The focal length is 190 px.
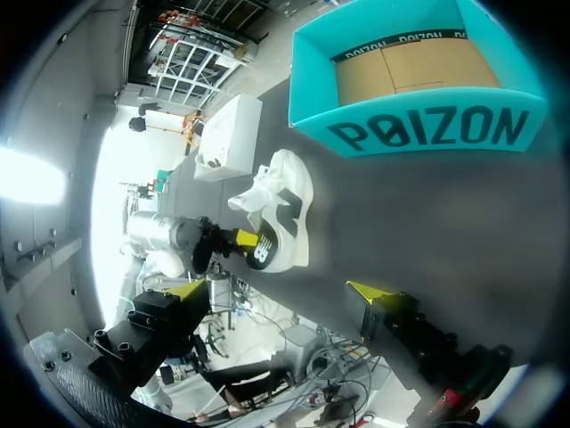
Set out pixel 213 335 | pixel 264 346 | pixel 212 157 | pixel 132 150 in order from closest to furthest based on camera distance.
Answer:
pixel 212 157, pixel 264 346, pixel 213 335, pixel 132 150

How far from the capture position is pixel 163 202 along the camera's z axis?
8.690 feet

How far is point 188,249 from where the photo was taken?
35.9cm

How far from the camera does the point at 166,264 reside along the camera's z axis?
405mm

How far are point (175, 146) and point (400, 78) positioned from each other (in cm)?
520.8

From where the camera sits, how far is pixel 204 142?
2.620 ft

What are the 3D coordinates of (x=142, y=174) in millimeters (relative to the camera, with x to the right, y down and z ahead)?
(-3318, -1023, 3640)

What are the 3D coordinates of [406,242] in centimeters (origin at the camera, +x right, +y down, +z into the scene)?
(21.2, 4.4, 25.9)

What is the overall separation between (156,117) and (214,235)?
520.3 centimetres

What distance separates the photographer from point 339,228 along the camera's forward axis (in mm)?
363

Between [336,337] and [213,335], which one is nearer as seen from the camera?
[336,337]

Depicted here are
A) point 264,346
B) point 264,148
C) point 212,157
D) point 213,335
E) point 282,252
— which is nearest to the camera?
point 282,252

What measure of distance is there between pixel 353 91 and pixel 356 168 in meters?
0.183

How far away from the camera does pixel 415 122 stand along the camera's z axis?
0.169 m

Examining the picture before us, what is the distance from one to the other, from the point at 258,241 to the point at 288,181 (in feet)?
0.472

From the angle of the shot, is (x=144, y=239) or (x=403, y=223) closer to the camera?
(x=403, y=223)

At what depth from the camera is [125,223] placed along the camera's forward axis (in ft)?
4.162

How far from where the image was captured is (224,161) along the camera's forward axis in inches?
21.87

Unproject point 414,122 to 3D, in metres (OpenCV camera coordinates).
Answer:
(0.172, -0.119, 0.170)

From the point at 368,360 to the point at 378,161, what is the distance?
1052 mm

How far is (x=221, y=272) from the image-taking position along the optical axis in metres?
2.234

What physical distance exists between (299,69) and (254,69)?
307.6 centimetres

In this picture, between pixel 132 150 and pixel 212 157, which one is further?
pixel 132 150
